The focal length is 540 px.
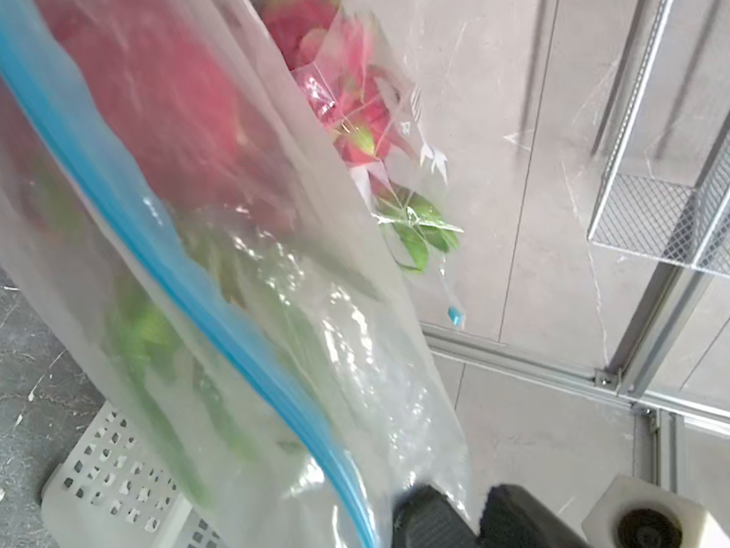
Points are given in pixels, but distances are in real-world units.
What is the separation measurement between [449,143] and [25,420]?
58.2cm

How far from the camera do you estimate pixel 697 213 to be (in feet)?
2.05

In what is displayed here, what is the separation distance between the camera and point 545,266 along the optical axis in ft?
2.78

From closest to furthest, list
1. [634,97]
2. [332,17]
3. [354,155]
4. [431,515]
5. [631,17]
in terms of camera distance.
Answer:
[431,515] < [332,17] < [354,155] < [634,97] < [631,17]

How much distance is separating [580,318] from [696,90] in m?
0.39

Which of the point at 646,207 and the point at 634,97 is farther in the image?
the point at 646,207

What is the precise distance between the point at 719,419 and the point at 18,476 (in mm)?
978

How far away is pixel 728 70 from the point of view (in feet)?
1.88

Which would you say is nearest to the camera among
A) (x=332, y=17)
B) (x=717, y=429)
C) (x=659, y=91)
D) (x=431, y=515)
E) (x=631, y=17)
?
(x=431, y=515)

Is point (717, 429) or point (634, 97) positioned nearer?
point (634, 97)

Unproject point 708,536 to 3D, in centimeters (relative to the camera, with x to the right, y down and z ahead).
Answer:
(10.5, 7.8, 21.3)

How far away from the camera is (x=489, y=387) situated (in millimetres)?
1036

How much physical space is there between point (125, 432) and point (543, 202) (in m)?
0.60

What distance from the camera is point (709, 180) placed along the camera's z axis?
614 millimetres

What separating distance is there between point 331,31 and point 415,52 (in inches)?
13.14

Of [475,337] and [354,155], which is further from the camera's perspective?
[475,337]

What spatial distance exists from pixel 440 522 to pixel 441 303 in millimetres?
837

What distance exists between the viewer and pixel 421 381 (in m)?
0.16

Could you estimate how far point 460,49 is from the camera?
0.61 metres

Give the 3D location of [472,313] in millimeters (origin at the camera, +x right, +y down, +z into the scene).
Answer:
(168, 57, 986)

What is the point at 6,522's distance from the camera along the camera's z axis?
0.27m

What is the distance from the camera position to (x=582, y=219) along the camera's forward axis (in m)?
0.76

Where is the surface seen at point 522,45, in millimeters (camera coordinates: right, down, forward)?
(157, -225, 597)
